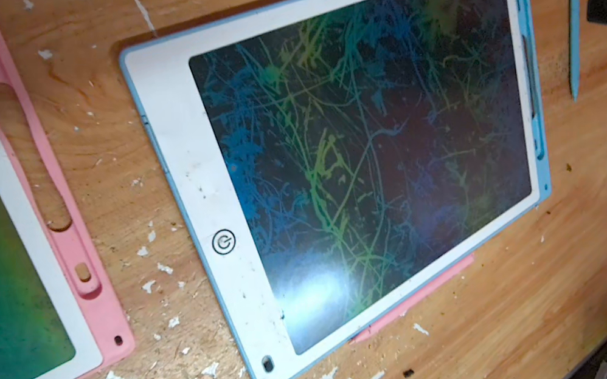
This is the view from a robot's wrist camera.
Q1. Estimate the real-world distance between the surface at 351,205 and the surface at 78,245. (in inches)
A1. approx. 5.9 inches

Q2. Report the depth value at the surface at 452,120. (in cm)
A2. approx. 28.8 centimeters

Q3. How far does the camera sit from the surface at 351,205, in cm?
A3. approx. 25.3 centimeters

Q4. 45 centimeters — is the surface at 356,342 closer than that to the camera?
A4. yes

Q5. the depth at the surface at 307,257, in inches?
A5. approx. 9.4 inches

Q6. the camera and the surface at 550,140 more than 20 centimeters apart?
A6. yes

